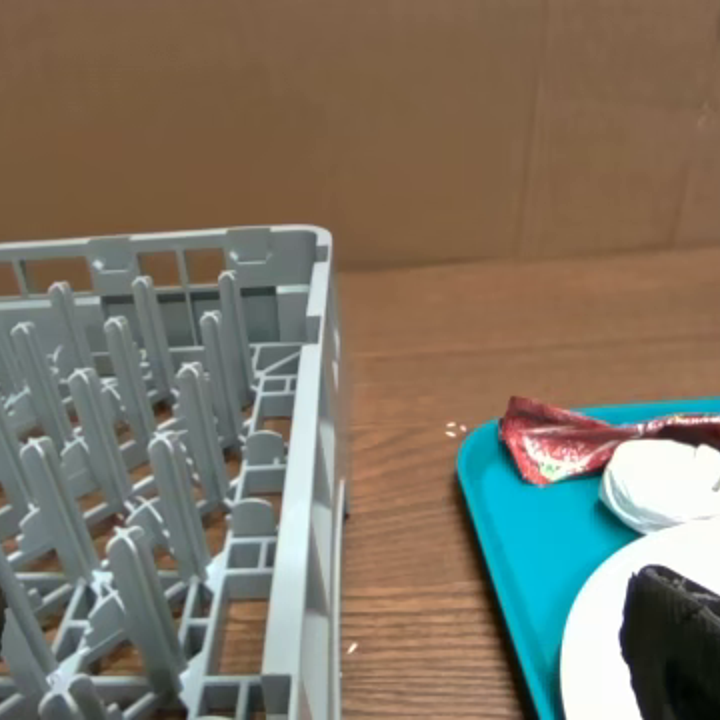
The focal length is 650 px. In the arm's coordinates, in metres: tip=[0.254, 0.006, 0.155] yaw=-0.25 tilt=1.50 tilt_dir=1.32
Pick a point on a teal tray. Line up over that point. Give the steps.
Teal tray: at (515, 581)
Spot straight below the gripper: below the image
Offset right in the image: about 0.079 m
Offset up in the image: about 0.138 m
Image right, in the arm's axes = (cos(yaw), sin(yaw)) = (cos(-0.25), sin(-0.25)) = (0.969, -0.247)
Image up, in the arm's axes = (-sin(yaw), cos(yaw)) = (0.247, 0.969)
Move = offset right * image right + offset up * image up = 0.079 * (0.969, -0.247) + 0.138 * (0.247, 0.969) = (0.111, 0.114) m
Goal = tip + move = (0.254, 0.006) + (0.111, 0.114) = (0.365, 0.120) m
Distance to move = sqrt(0.111^2 + 0.114^2) = 0.159 m
Already lined up (within 0.02 m)? 0.159 >= 0.02, so no
